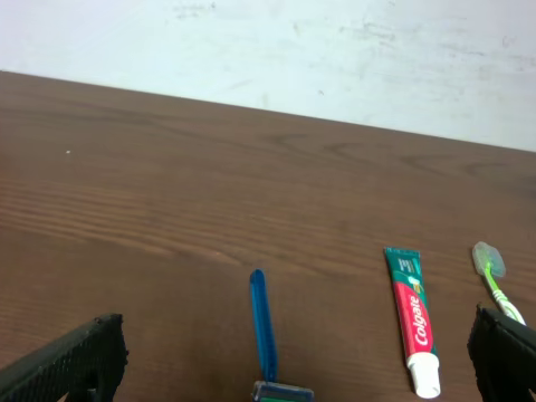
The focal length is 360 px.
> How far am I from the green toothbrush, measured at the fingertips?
31.8 centimetres.
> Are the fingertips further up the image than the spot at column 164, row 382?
Yes.
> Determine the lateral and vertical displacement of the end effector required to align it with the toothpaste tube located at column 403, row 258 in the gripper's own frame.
Right: 10.6 centimetres; down: 12.5 centimetres.
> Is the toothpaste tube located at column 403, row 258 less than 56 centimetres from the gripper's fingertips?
Yes.
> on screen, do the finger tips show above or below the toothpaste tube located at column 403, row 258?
Below.
